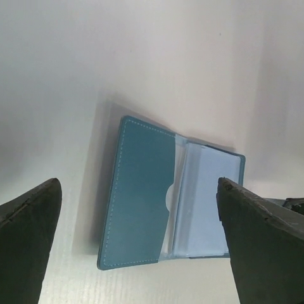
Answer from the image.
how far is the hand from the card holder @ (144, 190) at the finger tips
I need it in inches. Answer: 2.0 inches away.
